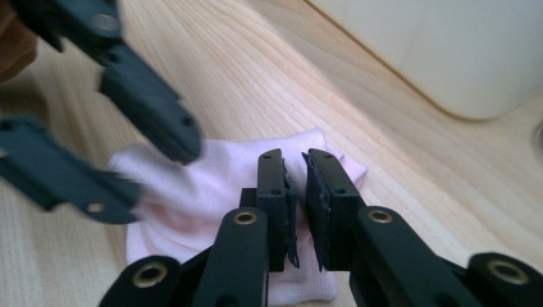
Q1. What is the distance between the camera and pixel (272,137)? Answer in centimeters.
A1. 15.2 cm

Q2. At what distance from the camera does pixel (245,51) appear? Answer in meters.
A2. 0.191 m

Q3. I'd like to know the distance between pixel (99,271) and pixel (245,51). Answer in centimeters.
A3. 15.2 cm

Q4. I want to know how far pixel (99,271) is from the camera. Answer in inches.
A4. 4.5 in

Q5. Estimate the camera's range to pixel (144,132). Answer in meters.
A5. 0.094 m

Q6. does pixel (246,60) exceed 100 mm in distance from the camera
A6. Yes

